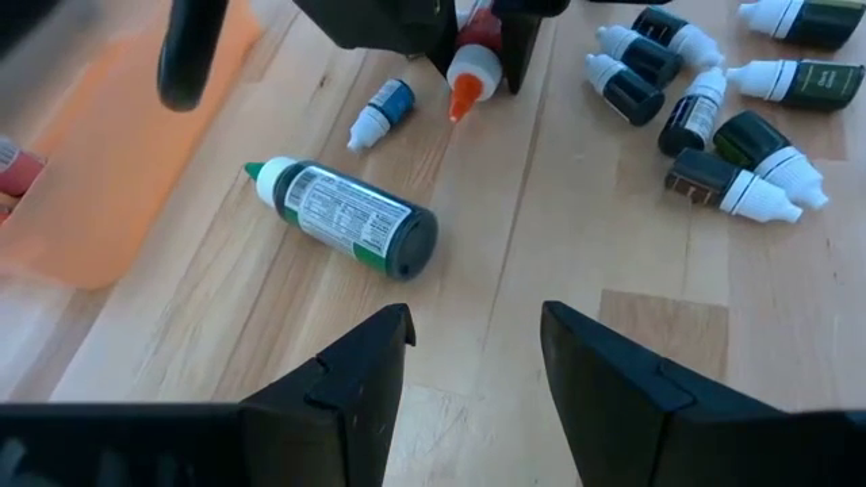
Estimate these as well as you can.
Q: Does the orange-tipped bottle at (476, 66) lie left or right of the jaws?
A: right
Q: How far in the gripper's pointing direction does the orange-tipped bottle at (476, 66) lie beyond the fingertips?
A: 14.5 cm
Q: How big a vertical shift, in the gripper's frame, aims the gripper at the orange-tipped bottle at (476, 66)?
A: up: 6.6 cm
